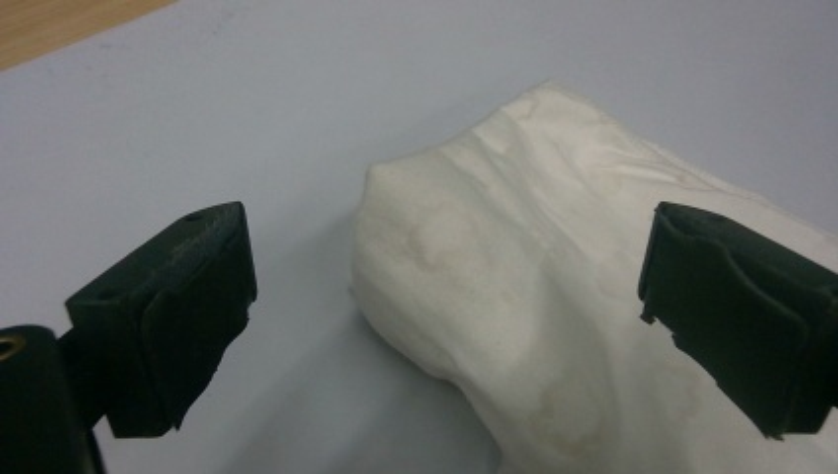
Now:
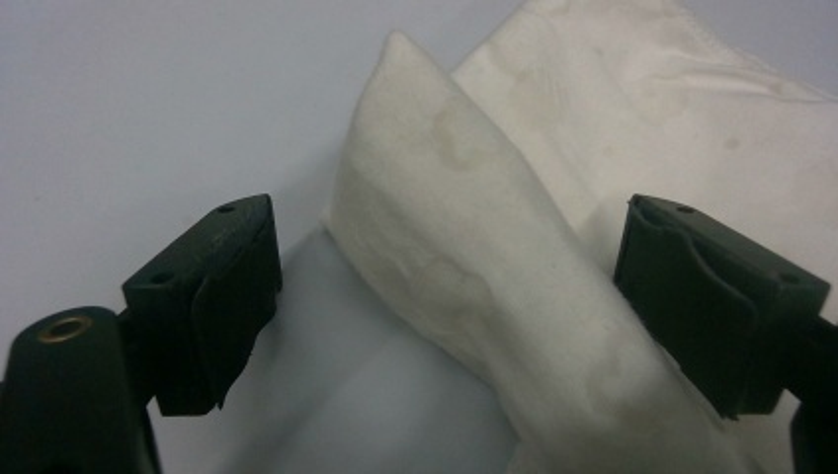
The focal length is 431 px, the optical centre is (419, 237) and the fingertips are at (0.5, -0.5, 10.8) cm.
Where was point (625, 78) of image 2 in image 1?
[576, 163]
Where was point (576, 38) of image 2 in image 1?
[538, 135]
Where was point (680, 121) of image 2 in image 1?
[618, 197]
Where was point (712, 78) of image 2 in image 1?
[637, 168]
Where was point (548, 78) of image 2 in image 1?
[523, 157]
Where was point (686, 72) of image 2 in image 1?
[619, 162]
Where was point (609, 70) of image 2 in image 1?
[565, 157]
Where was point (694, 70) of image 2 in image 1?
[624, 162]
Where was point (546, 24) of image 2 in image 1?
[516, 124]
